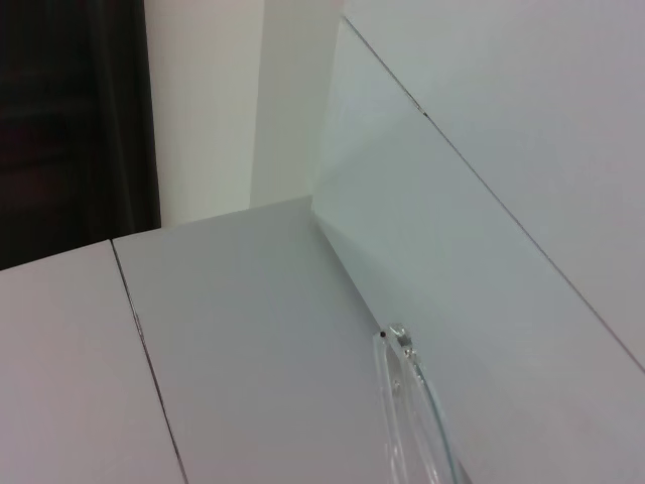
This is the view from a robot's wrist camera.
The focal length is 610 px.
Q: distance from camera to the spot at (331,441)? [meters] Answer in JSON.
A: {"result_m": 0.827}
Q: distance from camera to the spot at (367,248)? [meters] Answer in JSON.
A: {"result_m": 0.890}
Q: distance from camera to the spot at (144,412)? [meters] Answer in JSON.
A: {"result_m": 0.833}
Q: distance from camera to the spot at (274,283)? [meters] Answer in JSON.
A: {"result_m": 0.986}
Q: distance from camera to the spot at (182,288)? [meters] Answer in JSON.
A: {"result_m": 0.968}
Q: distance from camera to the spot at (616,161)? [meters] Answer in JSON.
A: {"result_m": 0.464}
